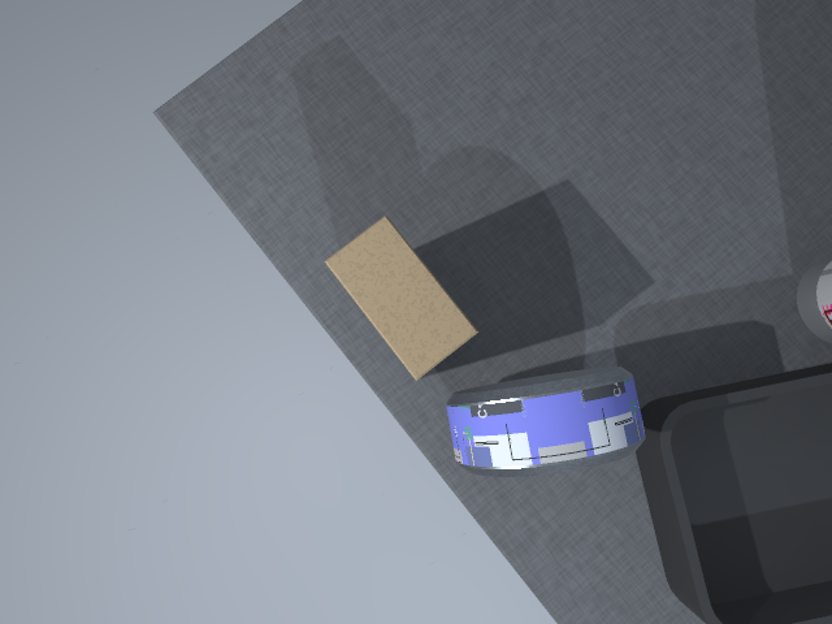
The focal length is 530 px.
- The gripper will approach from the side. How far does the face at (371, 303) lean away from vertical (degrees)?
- ~90°.
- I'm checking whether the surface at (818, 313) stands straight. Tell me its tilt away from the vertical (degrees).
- ~1°.
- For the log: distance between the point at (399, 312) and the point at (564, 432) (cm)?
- ~7.9 centimetres.
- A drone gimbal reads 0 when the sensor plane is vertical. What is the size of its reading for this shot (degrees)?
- ~83°.
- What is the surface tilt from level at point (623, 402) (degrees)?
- ~40°.
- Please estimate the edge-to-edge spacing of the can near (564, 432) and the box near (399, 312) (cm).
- ~1.5 centimetres.
